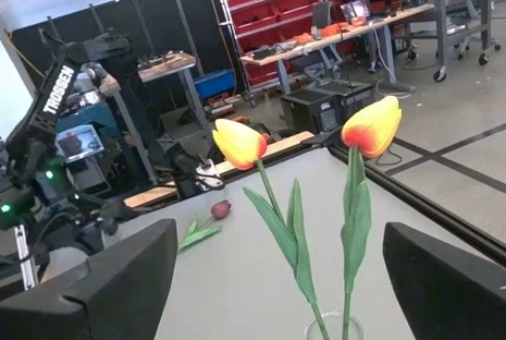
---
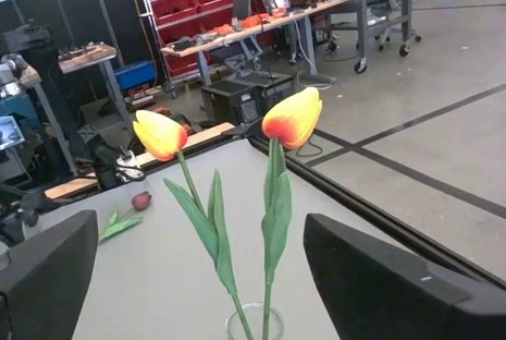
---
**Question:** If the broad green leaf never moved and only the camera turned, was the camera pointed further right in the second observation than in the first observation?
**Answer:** Yes

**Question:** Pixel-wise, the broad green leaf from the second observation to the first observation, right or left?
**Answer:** Right

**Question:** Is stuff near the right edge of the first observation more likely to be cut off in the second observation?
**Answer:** No

